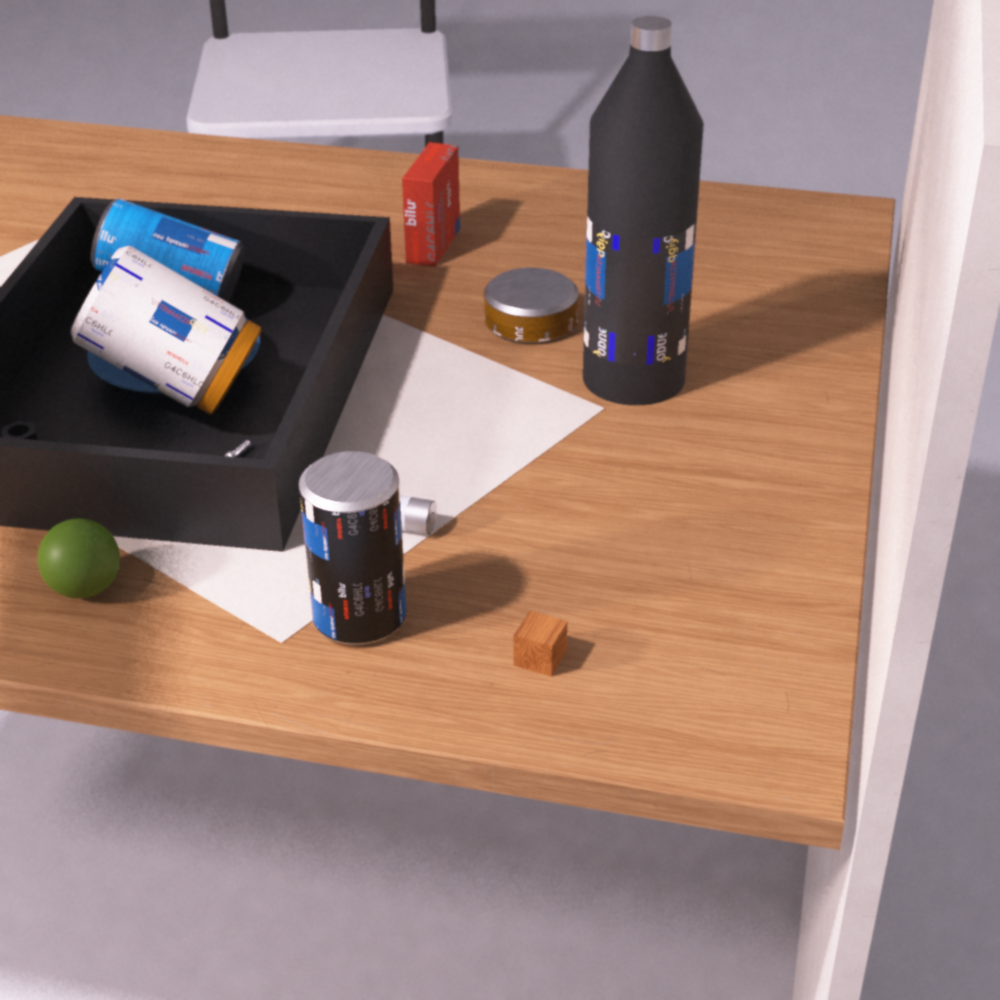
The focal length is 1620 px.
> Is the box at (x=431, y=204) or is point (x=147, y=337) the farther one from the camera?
box at (x=431, y=204)
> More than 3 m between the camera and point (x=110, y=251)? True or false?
false
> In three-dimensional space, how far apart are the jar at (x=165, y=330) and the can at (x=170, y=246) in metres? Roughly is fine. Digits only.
0.2
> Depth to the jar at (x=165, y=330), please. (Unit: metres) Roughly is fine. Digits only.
1.3
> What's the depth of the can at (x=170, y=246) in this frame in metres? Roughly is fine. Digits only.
1.4
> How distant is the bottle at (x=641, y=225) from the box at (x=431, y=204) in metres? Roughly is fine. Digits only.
0.3
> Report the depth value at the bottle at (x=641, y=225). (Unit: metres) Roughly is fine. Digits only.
1.3
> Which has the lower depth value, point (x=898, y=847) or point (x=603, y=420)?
point (x=603, y=420)
